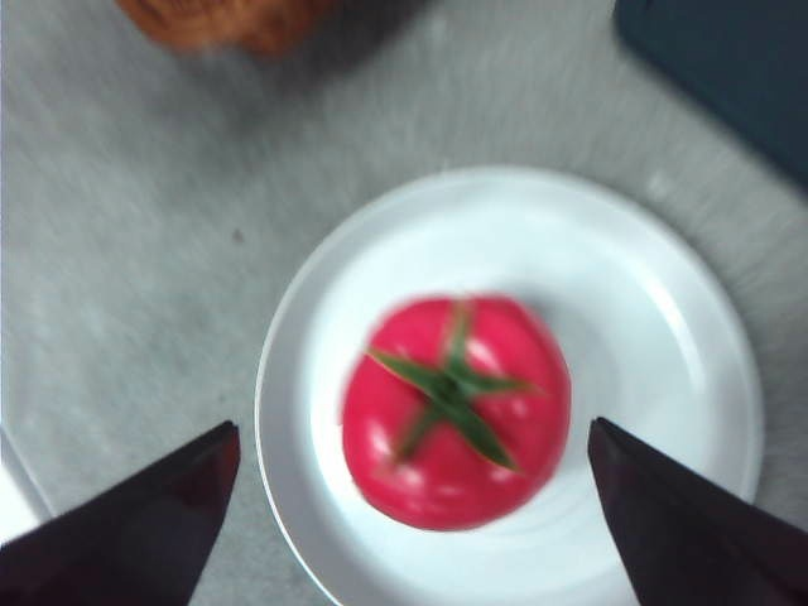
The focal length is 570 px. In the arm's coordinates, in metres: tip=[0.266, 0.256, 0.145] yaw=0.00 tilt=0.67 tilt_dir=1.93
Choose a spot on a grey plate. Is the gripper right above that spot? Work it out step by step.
Grey plate: pixel (669, 316)
Going straight down, the gripper lands at: (460, 440)
Offset right in the picture ~ 0.070 m
Offset up in the picture ~ 0.048 m
Picture right, in the arm's axes = (cos(yaw), sin(yaw)) = (cos(0.00), sin(0.00)) = (1.000, 0.000)
Picture up, in the arm's axes = (-sin(yaw), cos(yaw)) = (0.000, 1.000)
Move = offset right * picture right + offset up * picture up = 0.070 * (1.000, 0.000) + 0.048 * (0.000, 1.000) = (0.070, 0.048) m
Goal = tip + move = (0.266, 0.256) + (0.070, 0.048) = (0.336, 0.304) m
Distance to move = sqrt(0.070**2 + 0.048**2) = 0.085 m
Lined up (within 0.02 m)? 0.085 >= 0.02, so no
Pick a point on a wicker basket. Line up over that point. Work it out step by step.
Wicker basket: pixel (227, 19)
Going straight down, the gripper lands at: (460, 440)
Offset right in the picture ~ -0.088 m
Offset up in the picture ~ 0.158 m
Picture right, in the arm's axes = (cos(yaw), sin(yaw)) = (cos(0.00), sin(0.00)) = (1.000, 0.000)
Picture up, in the arm's axes = (-sin(yaw), cos(yaw)) = (0.000, 1.000)
Move = offset right * picture right + offset up * picture up = -0.088 * (1.000, 0.000) + 0.158 * (0.000, 1.000) = (-0.088, 0.158) m
Goal = tip + move = (0.266, 0.256) + (-0.088, 0.158) = (0.178, 0.414) m
Distance to move = sqrt((-0.088)**2 + 0.158**2) = 0.181 m
Lined up to begin with (within 0.02 m)? 0.181 >= 0.02, so no
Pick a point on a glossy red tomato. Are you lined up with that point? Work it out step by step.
Glossy red tomato: pixel (455, 410)
Going straight down, the gripper lands at: (460, 440)
Offset right in the picture ~ -0.001 m
Offset up in the picture ~ 0.009 m
Picture right, in the arm's axes = (cos(yaw), sin(yaw)) = (cos(0.00), sin(0.00)) = (1.000, 0.000)
Picture up, in the arm's axes = (-sin(yaw), cos(yaw)) = (0.000, 1.000)
Move = offset right * picture right + offset up * picture up = -0.001 * (1.000, 0.000) + 0.009 * (0.000, 1.000) = (-0.001, 0.009) m
Goal = tip + move = (0.266, 0.256) + (-0.001, 0.009) = (0.265, 0.265) m
Distance to move = sqrt((-0.001)**2 + 0.009**2) = 0.009 m
Lined up (within 0.02 m)? 0.009 < 0.02, so yes
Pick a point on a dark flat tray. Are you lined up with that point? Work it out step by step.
Dark flat tray: pixel (732, 63)
Going straight down, the gripper lands at: (460, 440)
Offset right in the picture ~ 0.102 m
Offset up in the picture ~ 0.149 m
Picture right, in the arm's axes = (cos(yaw), sin(yaw)) = (cos(0.00), sin(0.00)) = (1.000, 0.000)
Picture up, in the arm's axes = (-sin(yaw), cos(yaw)) = (0.000, 1.000)
Move = offset right * picture right + offset up * picture up = 0.102 * (1.000, 0.000) + 0.149 * (0.000, 1.000) = (0.102, 0.149) m
Goal = tip + move = (0.266, 0.256) + (0.102, 0.149) = (0.368, 0.405) m
Distance to move = sqrt(0.102**2 + 0.149**2) = 0.181 m
Lined up (within 0.02 m)? 0.181 >= 0.02, so no
